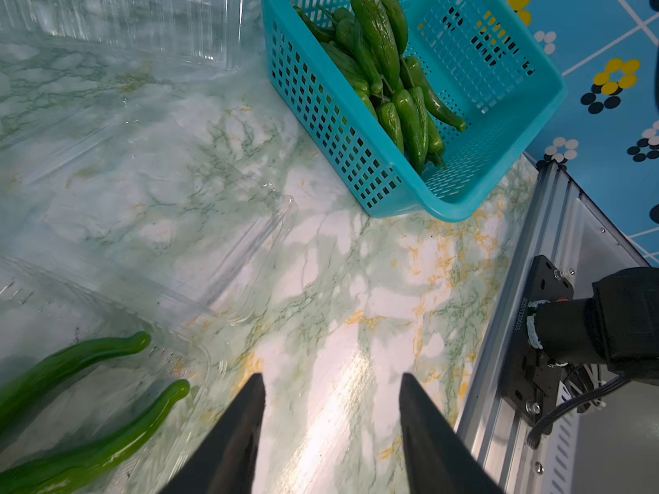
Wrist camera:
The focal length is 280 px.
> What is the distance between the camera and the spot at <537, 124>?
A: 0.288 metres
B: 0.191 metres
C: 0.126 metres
A: 0.288 metres
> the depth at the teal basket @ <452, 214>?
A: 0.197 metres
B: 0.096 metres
A: 0.197 metres
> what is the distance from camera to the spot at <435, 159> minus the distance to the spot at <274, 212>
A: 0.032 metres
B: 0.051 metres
B: 0.051 metres
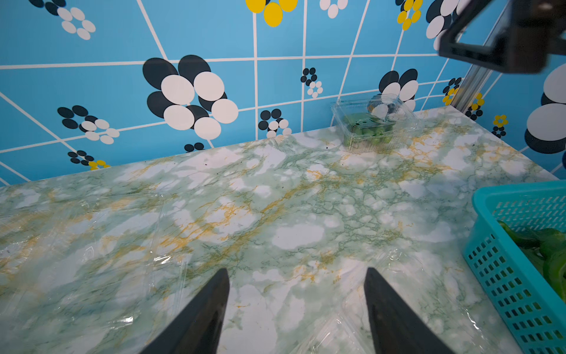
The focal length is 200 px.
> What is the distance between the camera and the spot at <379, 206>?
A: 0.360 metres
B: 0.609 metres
A: 0.360 metres
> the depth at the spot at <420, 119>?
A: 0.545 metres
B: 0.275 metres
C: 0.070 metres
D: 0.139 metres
A: 0.545 metres
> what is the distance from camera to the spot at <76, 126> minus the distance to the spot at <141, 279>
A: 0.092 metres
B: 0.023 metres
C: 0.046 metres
A: 0.092 metres
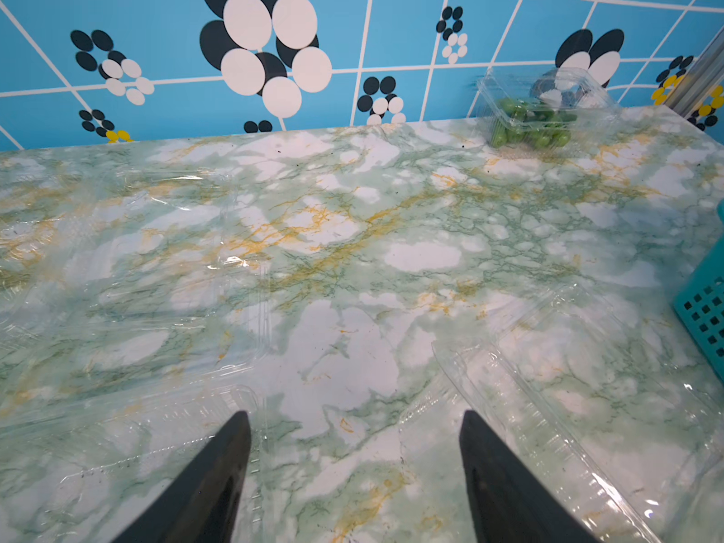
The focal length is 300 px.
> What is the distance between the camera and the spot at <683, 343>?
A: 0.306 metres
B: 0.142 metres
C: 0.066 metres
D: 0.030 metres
A: 0.306 metres
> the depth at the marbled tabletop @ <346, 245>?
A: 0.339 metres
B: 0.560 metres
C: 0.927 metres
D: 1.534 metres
A: 0.339 metres
